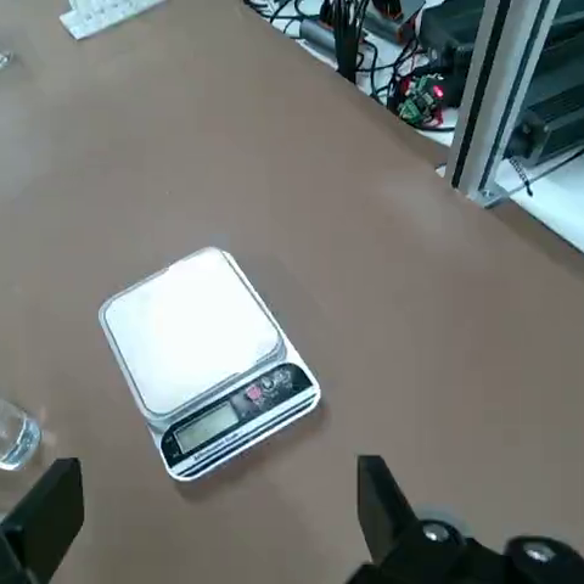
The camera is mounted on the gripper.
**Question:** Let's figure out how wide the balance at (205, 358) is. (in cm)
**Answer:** Maybe 14.3 cm.

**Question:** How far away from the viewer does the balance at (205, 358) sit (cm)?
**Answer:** Close to 42.3 cm.

